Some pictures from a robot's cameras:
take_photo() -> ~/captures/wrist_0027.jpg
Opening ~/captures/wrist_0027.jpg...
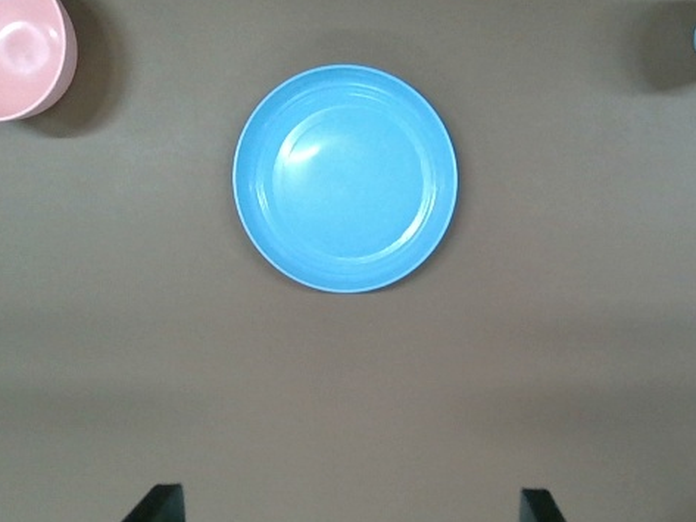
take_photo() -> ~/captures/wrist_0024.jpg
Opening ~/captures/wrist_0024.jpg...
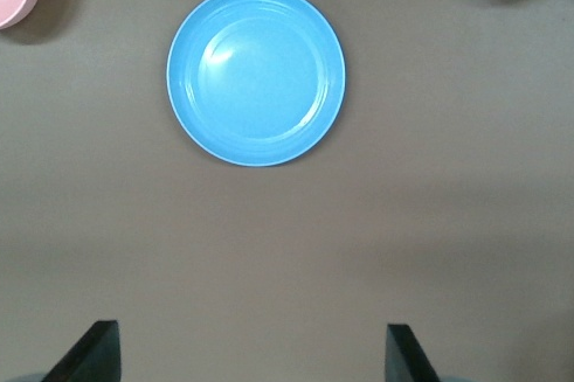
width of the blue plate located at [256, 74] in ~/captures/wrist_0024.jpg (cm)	20.1
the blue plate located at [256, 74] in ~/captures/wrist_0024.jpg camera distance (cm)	51.9
